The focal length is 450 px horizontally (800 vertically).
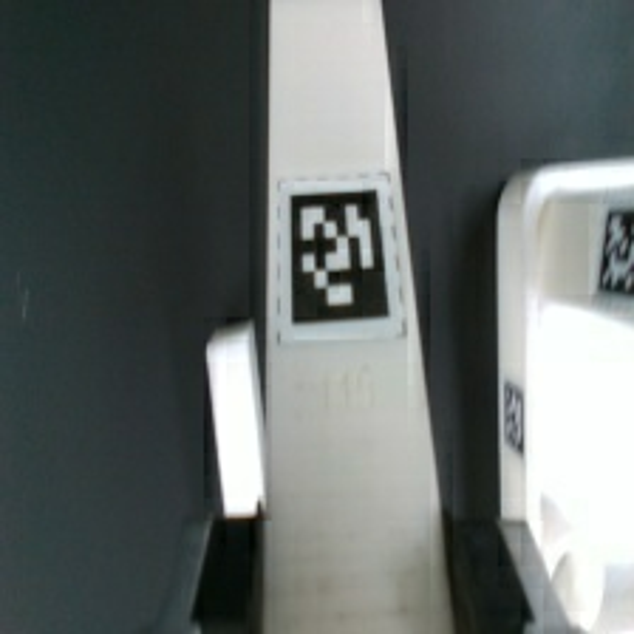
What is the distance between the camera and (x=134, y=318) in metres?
0.245

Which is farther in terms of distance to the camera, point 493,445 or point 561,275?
point 493,445

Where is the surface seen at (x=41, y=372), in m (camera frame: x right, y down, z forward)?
(-0.154, 0.019, 0.247)

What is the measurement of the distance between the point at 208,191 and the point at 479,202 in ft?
0.487

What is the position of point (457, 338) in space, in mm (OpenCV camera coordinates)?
(77, 8, 254)

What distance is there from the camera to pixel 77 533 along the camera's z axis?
0.836 feet

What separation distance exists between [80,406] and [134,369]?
32mm

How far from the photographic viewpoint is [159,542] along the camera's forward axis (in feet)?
0.841

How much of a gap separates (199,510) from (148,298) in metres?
0.073

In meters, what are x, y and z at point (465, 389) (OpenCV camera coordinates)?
(0.083, 0.025, 0.256)

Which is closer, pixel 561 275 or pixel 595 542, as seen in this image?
pixel 561 275

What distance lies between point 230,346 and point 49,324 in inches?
4.02

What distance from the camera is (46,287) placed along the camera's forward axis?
0.796 ft

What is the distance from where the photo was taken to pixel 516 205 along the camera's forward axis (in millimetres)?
238

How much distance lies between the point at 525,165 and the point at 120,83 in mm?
219

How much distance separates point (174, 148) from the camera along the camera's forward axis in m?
0.237

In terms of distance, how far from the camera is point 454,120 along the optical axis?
0.800ft

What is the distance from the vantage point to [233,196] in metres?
0.239

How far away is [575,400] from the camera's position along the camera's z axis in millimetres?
259

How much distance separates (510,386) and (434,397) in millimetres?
41

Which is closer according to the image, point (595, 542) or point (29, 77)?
point (29, 77)
